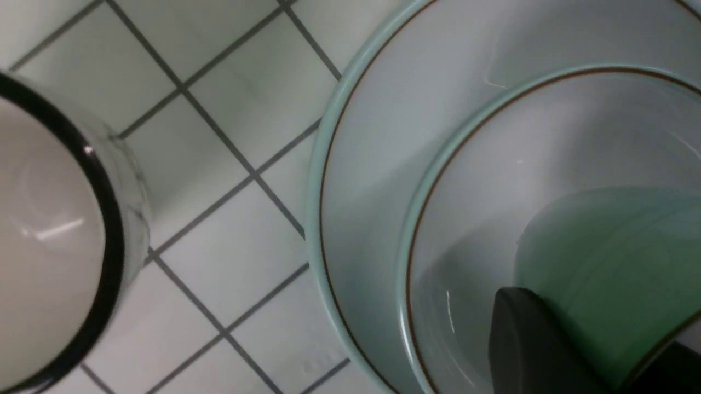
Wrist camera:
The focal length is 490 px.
Operator: closer to camera: the spot at pixel (155,191) or the spot at pixel (540,308)?
Robot: That would be the spot at pixel (540,308).
Operator: Depth to the spot at pixel (74,224), please. Give it in mm.
Robot: Somewhere near 175 millimetres.
Operator: How distant is the spot at pixel (155,191) from the spot at pixel (667,190)? Give it in mm.
Robot: Looks like 194 millimetres.
